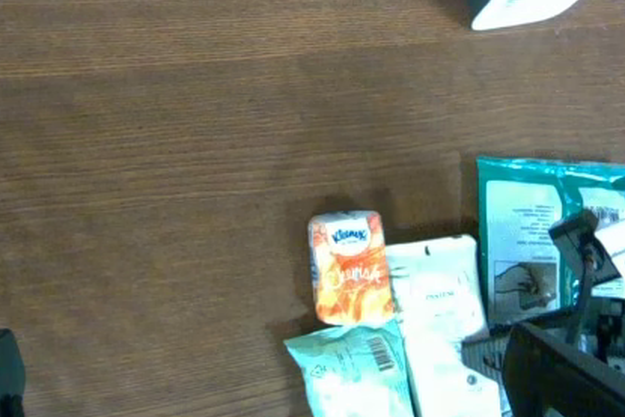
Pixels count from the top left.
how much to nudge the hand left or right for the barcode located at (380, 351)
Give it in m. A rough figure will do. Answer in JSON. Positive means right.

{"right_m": 0.08}

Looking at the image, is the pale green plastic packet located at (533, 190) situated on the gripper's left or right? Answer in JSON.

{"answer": "right"}

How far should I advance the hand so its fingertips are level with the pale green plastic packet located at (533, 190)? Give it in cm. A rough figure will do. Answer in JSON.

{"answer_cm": 27}

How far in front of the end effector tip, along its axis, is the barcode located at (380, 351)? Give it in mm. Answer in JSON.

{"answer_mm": 185}

